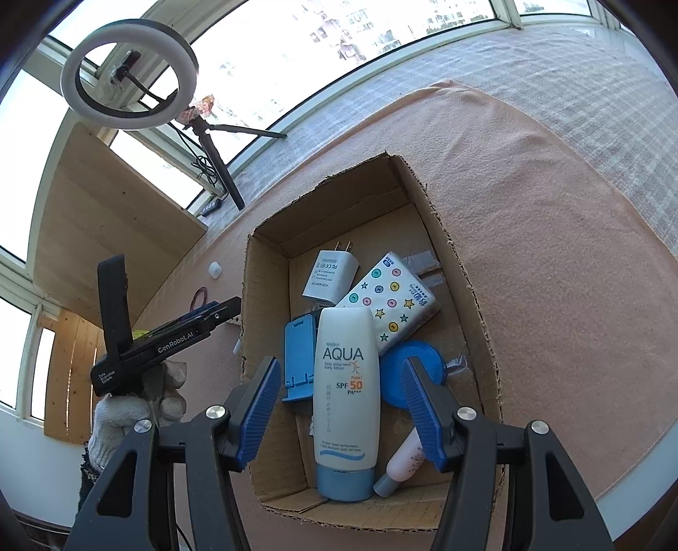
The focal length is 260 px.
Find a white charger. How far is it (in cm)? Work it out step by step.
Position in the image: (330, 280)
Edges: (321, 303), (342, 250)
Size in pixels = sqrt((342 - 321)**2 + (303 - 250)**2) = 57 px
Real size ~ 5.0 cm
Depth = focal length * real size / size in pixels = 260 * 5.0 / 57 = 22.8 cm
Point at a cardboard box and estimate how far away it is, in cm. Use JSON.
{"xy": [375, 205], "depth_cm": 24.2}
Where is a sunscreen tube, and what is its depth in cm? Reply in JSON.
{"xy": [347, 402], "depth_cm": 15.9}
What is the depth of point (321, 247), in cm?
27.8
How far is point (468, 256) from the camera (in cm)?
19.6
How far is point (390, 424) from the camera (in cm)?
17.5
